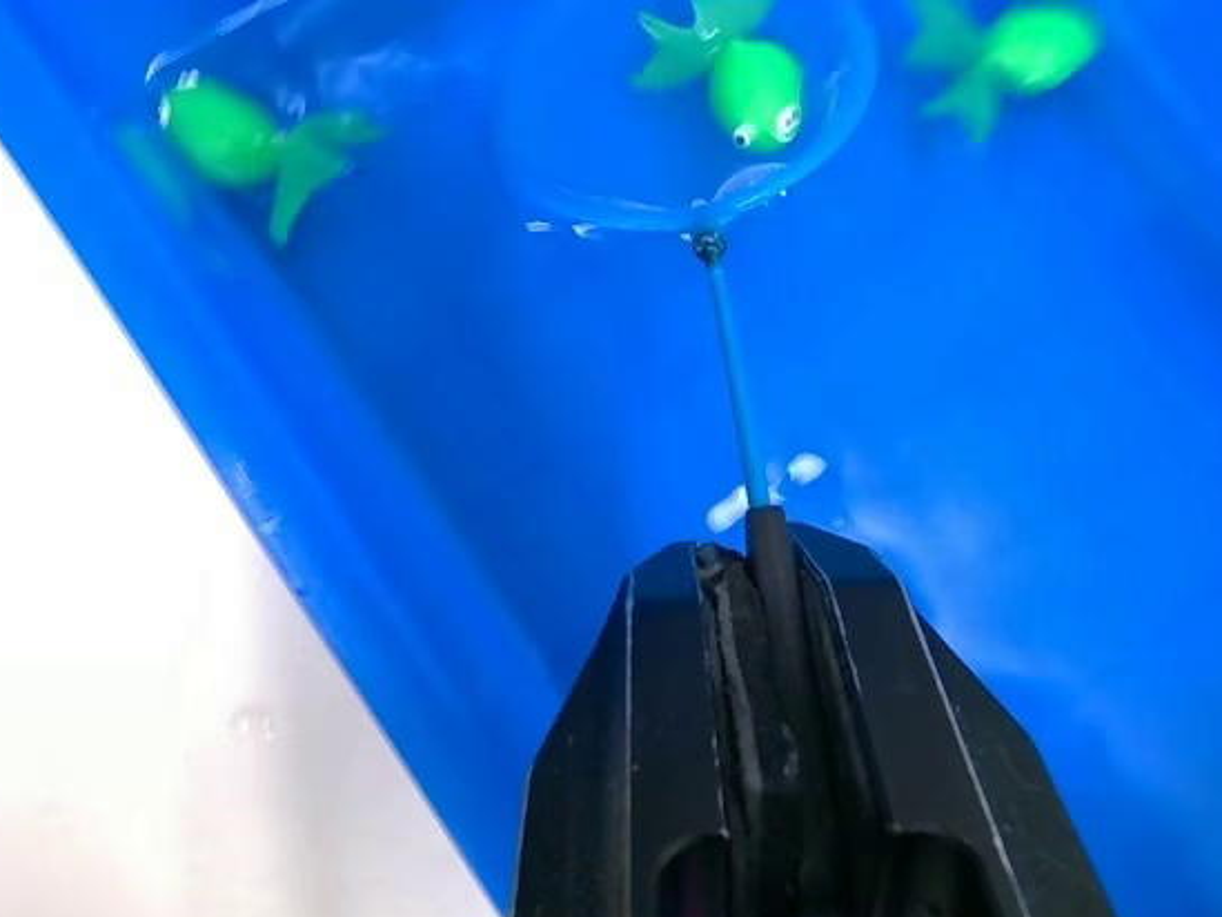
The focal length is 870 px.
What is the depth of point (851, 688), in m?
0.06
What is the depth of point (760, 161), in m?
0.15
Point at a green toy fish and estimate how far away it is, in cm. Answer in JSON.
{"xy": [755, 76], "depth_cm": 14.8}
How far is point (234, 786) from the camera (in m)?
0.15
